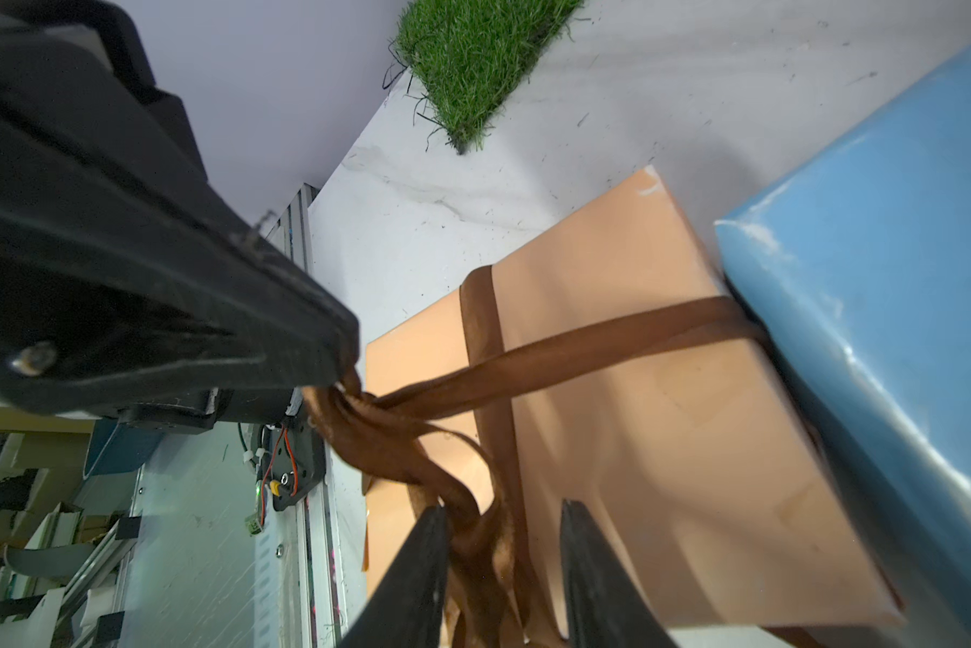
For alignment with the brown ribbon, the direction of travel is left.
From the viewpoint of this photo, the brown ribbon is 88 mm away.
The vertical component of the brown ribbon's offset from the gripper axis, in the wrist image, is 26 mm up.
